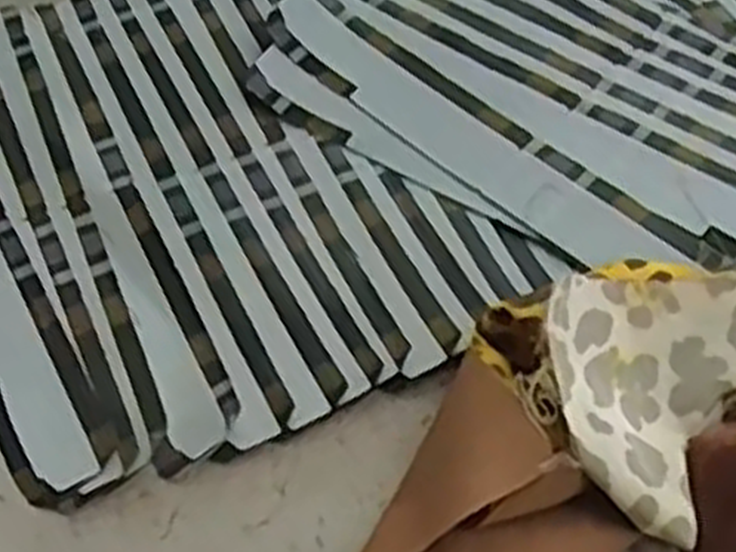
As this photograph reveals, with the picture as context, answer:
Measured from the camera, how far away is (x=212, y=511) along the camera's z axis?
369 mm

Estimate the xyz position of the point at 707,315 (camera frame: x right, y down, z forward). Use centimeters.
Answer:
(11.8, 1.4, 39.1)

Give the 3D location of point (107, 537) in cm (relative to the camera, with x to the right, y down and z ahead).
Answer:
(-8.5, 8.6, 36.4)

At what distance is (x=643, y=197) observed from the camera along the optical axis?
1.414 feet

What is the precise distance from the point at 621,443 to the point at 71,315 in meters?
0.20

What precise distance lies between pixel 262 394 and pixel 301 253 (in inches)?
2.67

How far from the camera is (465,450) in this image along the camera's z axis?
358mm

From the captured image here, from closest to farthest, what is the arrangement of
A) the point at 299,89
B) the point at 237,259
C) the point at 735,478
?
the point at 735,478
the point at 237,259
the point at 299,89

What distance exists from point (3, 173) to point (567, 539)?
262 mm

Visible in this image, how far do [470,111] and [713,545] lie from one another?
0.655ft

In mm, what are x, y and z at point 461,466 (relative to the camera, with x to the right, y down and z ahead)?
(29, 60, 354)

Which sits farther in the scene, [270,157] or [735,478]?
[270,157]

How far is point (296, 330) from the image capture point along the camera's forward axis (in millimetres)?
400

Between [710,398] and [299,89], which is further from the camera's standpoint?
[299,89]

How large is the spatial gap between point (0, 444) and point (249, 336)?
9.4 cm

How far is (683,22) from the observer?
482mm

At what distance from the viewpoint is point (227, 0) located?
506 mm

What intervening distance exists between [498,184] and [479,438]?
4.82 inches

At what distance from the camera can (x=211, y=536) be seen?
363 mm

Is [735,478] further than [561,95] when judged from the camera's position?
No

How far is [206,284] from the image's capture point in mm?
417

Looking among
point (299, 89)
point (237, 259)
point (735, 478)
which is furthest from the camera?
point (299, 89)

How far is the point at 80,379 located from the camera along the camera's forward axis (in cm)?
39.3
